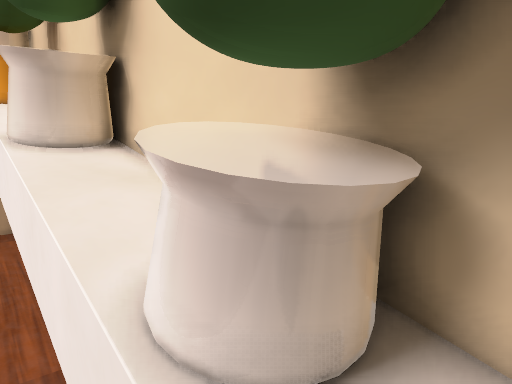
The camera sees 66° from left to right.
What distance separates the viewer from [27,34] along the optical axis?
1570mm

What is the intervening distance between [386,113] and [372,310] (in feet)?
0.501

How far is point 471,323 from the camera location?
278 mm

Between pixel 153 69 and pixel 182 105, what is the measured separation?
11.9cm

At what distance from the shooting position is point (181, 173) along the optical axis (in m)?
0.202

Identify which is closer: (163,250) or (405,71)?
(163,250)

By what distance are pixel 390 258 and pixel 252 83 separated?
0.246m

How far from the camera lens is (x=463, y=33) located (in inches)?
10.29

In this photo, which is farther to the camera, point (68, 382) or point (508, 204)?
point (68, 382)

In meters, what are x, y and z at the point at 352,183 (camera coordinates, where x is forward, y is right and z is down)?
(0.192, 0.047, -0.004)

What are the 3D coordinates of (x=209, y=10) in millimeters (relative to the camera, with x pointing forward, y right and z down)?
(206, -24, -95)

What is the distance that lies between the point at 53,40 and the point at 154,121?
79.8 centimetres

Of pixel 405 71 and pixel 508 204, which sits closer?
pixel 508 204

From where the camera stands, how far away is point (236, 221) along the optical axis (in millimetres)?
210

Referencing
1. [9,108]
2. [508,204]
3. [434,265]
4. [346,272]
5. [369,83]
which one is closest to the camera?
[346,272]

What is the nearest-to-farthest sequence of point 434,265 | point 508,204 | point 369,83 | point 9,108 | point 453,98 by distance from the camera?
1. point 508,204
2. point 453,98
3. point 434,265
4. point 369,83
5. point 9,108

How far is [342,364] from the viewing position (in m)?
0.241

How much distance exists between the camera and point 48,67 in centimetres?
68.6

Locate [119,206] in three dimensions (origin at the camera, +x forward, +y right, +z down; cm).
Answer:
(48.2, -16.7, 1.8)

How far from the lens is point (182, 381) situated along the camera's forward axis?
231mm

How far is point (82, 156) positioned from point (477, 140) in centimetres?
62.0

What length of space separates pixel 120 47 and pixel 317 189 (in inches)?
28.02

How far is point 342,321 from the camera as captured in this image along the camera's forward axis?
0.766ft
